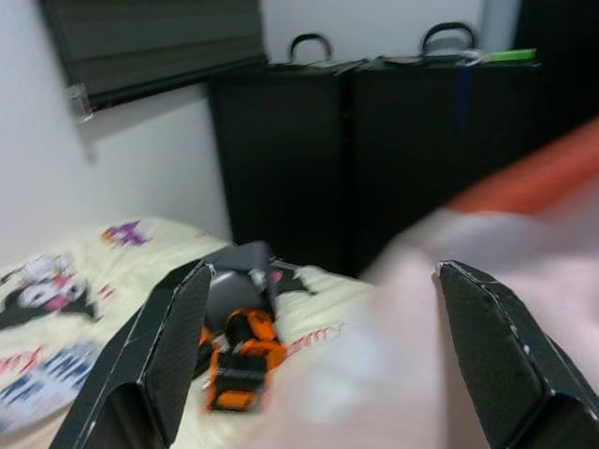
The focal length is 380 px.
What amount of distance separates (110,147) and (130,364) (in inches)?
38.37

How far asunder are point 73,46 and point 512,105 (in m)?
1.010

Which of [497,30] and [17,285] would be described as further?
[497,30]

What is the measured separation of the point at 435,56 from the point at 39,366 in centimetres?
117.4

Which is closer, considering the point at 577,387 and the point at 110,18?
the point at 577,387

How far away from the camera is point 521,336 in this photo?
74 mm

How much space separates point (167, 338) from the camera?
76 mm

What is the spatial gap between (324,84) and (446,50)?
0.452m

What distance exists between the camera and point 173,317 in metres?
0.081

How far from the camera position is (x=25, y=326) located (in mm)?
649

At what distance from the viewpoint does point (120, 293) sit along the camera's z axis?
2.430 feet

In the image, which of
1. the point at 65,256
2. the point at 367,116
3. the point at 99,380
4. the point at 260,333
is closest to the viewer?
the point at 99,380

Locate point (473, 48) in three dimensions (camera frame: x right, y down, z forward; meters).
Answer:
(0.470, -0.485, 1.047)

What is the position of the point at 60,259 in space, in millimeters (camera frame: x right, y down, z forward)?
(-517, 76, 811)

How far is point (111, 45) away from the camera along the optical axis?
0.862 meters

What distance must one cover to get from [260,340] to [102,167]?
621 mm

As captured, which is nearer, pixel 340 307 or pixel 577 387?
pixel 577 387

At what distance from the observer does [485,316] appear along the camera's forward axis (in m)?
0.085

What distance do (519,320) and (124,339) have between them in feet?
0.259

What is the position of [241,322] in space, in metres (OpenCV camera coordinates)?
(-0.094, 0.151, 0.585)

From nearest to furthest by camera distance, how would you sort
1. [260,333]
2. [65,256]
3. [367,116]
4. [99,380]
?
[99,380] < [260,333] < [65,256] < [367,116]

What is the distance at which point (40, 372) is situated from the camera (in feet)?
1.858

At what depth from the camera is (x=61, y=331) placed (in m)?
0.645
